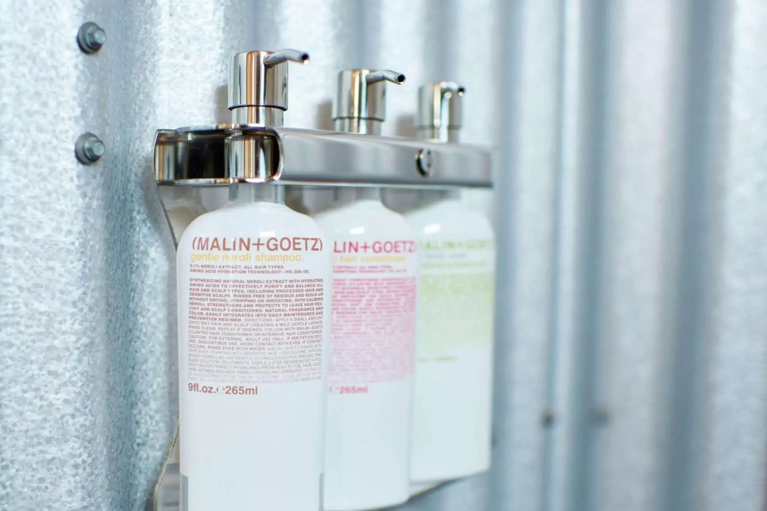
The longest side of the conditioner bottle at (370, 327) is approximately 211 mm.
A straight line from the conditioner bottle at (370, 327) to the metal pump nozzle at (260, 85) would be 127 mm long.
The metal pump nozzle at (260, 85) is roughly 28 mm across.
